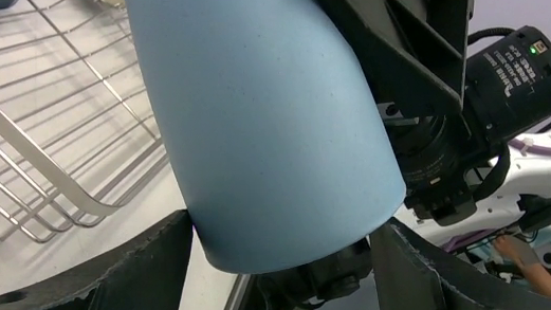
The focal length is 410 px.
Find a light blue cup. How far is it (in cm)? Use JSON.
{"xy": [278, 146], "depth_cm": 11.3}
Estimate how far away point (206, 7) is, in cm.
11.0
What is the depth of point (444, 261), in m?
0.10
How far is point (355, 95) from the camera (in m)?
0.12
